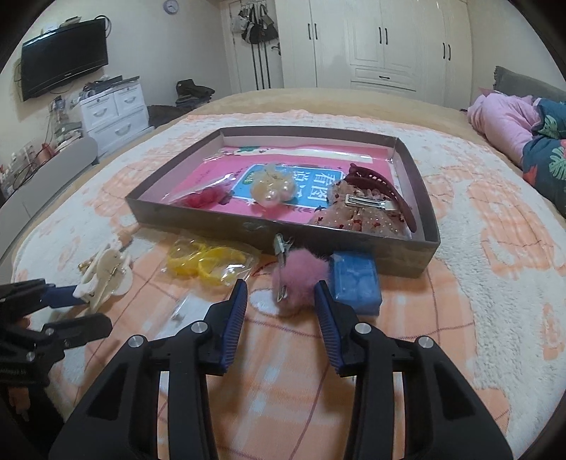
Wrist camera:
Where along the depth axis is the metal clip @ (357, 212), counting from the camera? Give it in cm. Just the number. 17.1
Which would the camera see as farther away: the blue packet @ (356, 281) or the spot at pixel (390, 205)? spot at pixel (390, 205)
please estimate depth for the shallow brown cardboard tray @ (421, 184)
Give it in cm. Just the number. 17.6
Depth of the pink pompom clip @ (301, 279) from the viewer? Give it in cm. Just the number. 12.5
